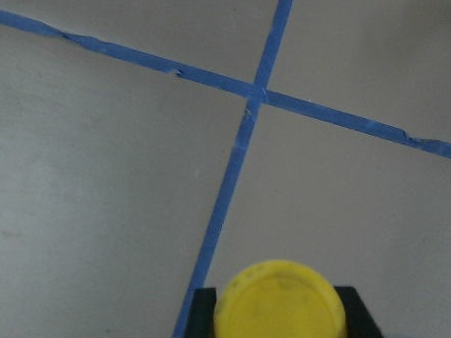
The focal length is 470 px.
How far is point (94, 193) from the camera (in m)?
0.332
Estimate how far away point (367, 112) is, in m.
0.321
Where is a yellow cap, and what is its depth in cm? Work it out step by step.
Location: (281, 335)
Edges: (215, 325), (345, 325)
Size in pixels = 345 - 215 = 130 px
True size: about 3.8 cm
Distance = focal length * true size / size in pixels = 470 * 3.8 / 130 = 13.7 cm
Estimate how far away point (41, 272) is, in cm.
33.4
